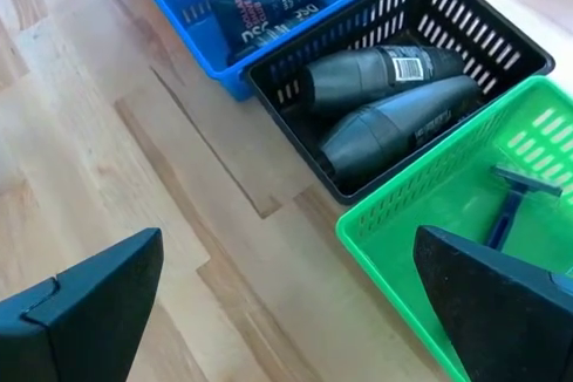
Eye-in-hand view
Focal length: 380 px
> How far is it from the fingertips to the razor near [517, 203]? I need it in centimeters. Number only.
20.0
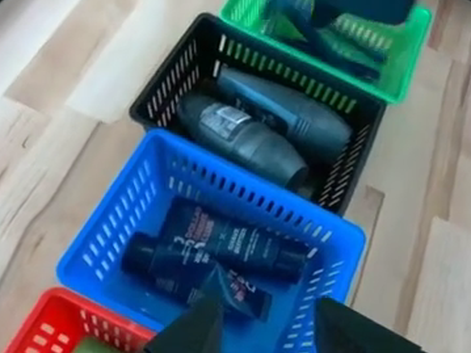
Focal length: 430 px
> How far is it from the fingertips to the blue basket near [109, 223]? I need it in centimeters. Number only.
17.1
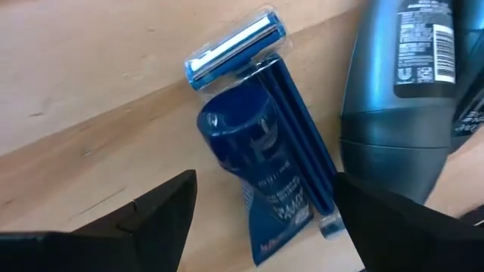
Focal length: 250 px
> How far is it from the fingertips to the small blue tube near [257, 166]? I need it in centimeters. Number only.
2.3
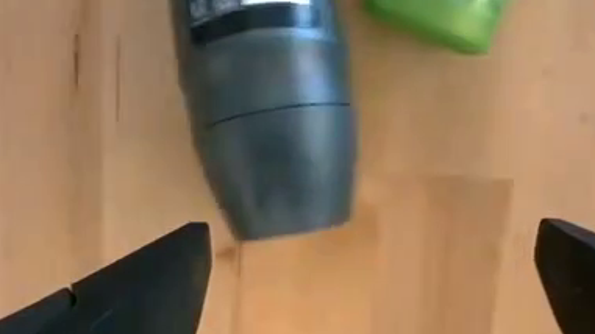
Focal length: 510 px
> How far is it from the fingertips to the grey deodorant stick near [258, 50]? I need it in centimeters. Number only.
5.5
